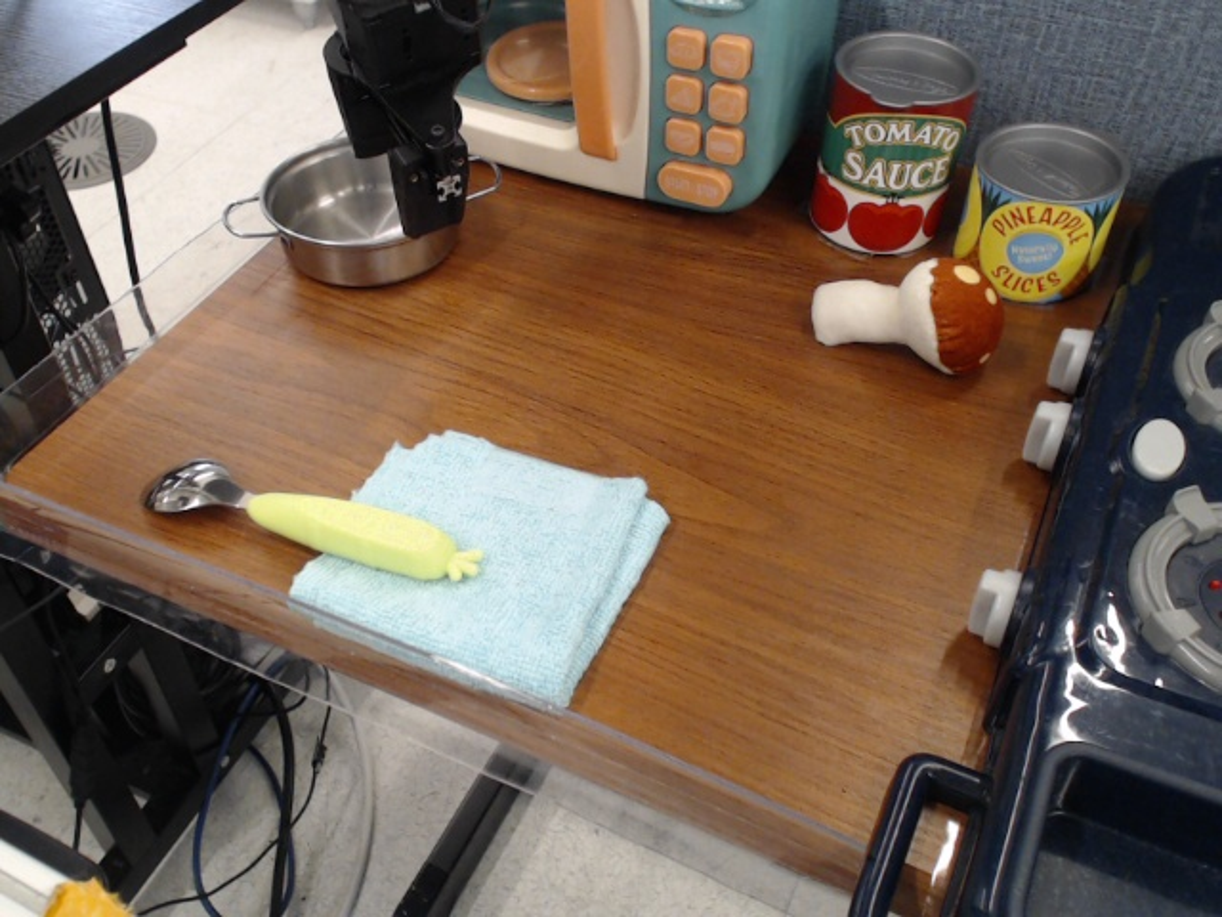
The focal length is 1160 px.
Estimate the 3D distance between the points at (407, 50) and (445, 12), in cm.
2.0
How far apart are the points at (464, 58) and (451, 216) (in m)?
0.069
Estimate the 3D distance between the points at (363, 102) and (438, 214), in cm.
6.2
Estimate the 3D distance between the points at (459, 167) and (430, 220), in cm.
3.7
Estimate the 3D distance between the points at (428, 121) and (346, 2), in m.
0.052
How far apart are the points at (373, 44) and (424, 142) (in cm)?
3.9
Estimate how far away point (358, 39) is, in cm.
43.5
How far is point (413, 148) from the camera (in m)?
0.454
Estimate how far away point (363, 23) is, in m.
0.421
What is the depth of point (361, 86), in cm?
45.4
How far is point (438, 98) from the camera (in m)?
0.449
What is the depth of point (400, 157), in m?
0.453
